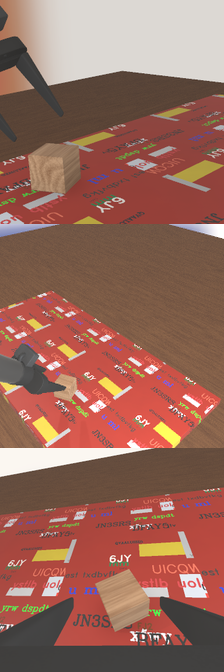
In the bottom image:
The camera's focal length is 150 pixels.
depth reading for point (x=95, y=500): 2.4 m
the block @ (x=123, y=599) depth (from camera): 0.2 m
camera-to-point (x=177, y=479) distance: 2.4 m
